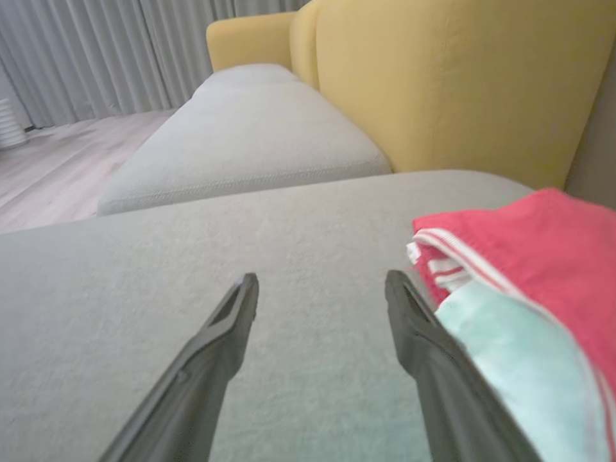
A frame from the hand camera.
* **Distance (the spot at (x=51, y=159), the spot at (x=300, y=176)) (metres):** 2.387
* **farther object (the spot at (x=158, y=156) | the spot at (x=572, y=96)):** spot at (x=158, y=156)
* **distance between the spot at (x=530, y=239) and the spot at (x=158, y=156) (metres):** 0.654
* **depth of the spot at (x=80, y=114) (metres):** 3.307
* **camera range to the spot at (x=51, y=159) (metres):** 2.185
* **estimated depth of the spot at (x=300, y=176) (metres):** 0.575
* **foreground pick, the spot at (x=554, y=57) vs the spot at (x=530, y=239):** spot at (x=530, y=239)
